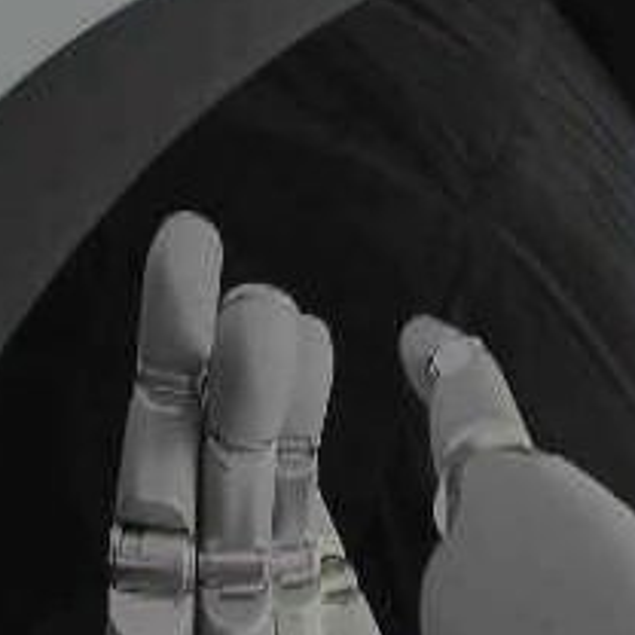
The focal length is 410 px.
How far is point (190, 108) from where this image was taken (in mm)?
341

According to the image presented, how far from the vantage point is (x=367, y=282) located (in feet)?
2.289

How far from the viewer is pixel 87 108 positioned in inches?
8.70

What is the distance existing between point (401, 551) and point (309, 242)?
0.408m

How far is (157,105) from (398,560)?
50.0 cm

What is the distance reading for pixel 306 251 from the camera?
670 mm

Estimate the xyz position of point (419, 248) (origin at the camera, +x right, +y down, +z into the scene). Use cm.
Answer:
(19.0, -10.9, 78.3)

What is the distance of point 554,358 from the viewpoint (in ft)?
2.713

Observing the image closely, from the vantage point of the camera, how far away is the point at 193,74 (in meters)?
0.313

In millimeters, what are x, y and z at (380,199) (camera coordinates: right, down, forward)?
(113, -182, 791)

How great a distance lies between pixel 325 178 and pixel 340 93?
0.224 m

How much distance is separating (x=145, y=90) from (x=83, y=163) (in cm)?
5.5

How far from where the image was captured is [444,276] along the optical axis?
781 millimetres

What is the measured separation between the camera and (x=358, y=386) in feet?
1.997

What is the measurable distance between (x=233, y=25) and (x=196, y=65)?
41 mm

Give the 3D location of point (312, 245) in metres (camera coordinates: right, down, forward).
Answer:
(-0.008, -0.093, 0.682)

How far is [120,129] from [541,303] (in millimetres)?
904

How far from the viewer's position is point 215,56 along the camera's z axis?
32.6 centimetres
